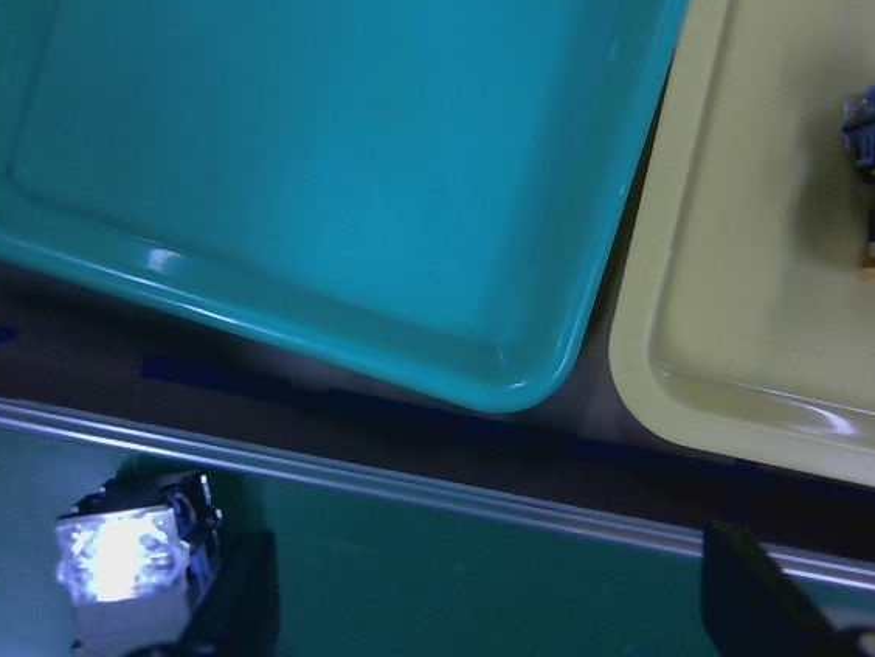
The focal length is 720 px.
What does the arm have to do, in the gripper's frame, to bring its fingertips to the shallow yellow plastic tray at (757, 350)?
4.7 inches to the right, 0.7 inches up and 5.2 inches forward, gripper frame.
